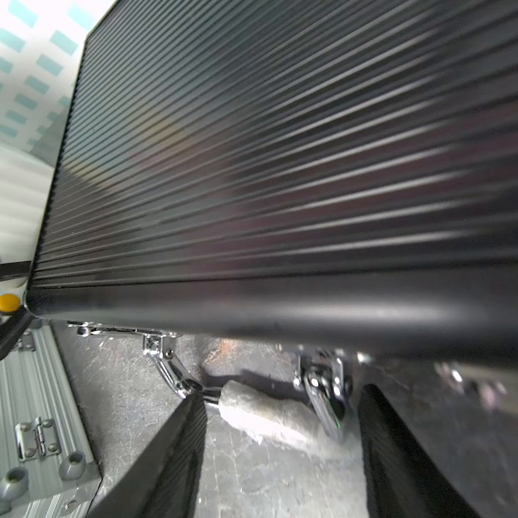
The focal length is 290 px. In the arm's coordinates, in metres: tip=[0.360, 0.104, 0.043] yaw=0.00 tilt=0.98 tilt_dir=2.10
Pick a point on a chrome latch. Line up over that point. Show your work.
Chrome latch: pixel (323, 390)
Spot straight below the gripper: (313, 408)
Gap right in the image ≈ 0.005 m
Gap up in the image ≈ 0.006 m
Image right, in the arm's axes = (cos(yaw), sin(yaw)) = (cos(0.00), sin(0.00)) = (1.000, 0.000)
Image up, in the arm's axes = (-sin(yaw), cos(yaw)) = (0.000, 1.000)
Move = gap right × image right + gap up × image up = 0.005 × (1.000, 0.000) + 0.006 × (0.000, 1.000) = (0.005, 0.006) m
New position = tip + move = (0.360, 0.104) + (0.005, 0.006) = (0.365, 0.110) m
Length of the move = √(0.005² + 0.006²) = 0.008 m
Lined up before the move (within 0.02 m)? 0.008 < 0.02, so yes
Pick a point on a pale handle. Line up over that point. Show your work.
Pale handle: pixel (259, 414)
Spot straight below the gripper: (313, 408)
Gap right in the image ≈ -0.029 m
Gap up in the image ≈ -0.004 m
Image right, in the arm's axes = (cos(yaw), sin(yaw)) = (cos(0.00), sin(0.00)) = (1.000, 0.000)
Image up, in the arm's axes = (-sin(yaw), cos(yaw)) = (0.000, 1.000)
Move = gap right × image right + gap up × image up = -0.029 × (1.000, 0.000) + (-0.004) × (0.000, 1.000) = (-0.029, -0.004) m
New position = tip + move = (0.360, 0.104) + (-0.029, -0.004) = (0.331, 0.100) m
Length of the move = √((-0.029)² + (-0.004)²) = 0.029 m
Lined up before the move (within 0.02 m)? 0.029 ≥ 0.02, so no
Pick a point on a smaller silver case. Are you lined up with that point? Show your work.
Smaller silver case: pixel (17, 404)
Spot straight below the gripper: (313, 408)
Gap right in the image ≈ -0.241 m
Gap up in the image ≈ -0.015 m
Image right, in the arm's axes = (cos(yaw), sin(yaw)) = (cos(0.00), sin(0.00)) = (1.000, 0.000)
Image up, in the arm's axes = (-sin(yaw), cos(yaw)) = (0.000, 1.000)
Move = gap right × image right + gap up × image up = -0.241 × (1.000, 0.000) + (-0.015) × (0.000, 1.000) = (-0.241, -0.015) m
New position = tip + move = (0.360, 0.104) + (-0.241, -0.015) = (0.119, 0.089) m
Length of the move = √((-0.241)² + (-0.015)²) = 0.241 m
Lined up (within 0.02 m)? 0.241 ≥ 0.02, so no
